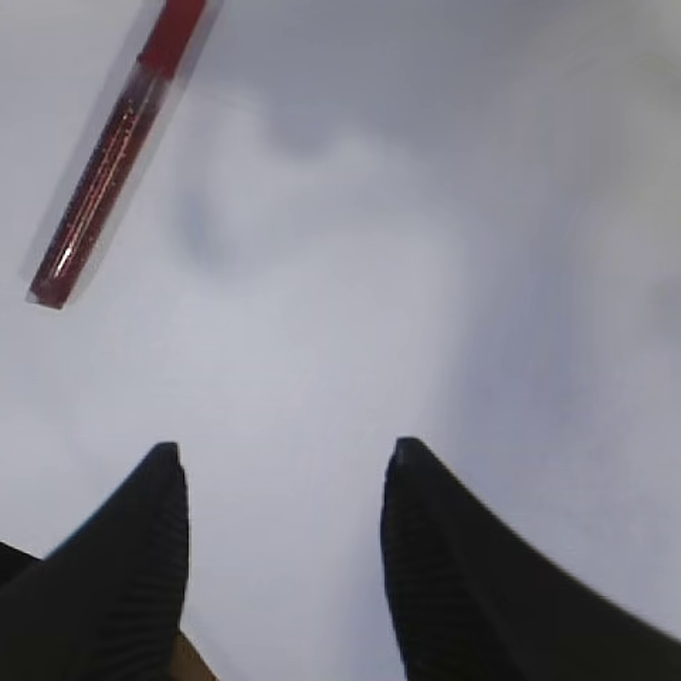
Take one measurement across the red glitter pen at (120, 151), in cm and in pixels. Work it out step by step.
Physical size: about 1.4 cm
Edges: (98, 140), (135, 158)
Size in the image = sqrt((135 - 98)^2 + (158 - 140)^2) = 41 px
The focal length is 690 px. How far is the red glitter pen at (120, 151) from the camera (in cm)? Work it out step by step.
Distance from the camera = focal length * physical size / size in the image = 690 * 1.4 / 41 = 23.6 cm
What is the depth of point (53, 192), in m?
0.27
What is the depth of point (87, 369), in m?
0.28
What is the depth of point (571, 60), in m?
0.24
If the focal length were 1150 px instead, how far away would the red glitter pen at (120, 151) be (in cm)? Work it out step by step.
Distance from the camera = focal length * physical size / size in the image = 1150 * 1.4 / 41 = 39.3 cm
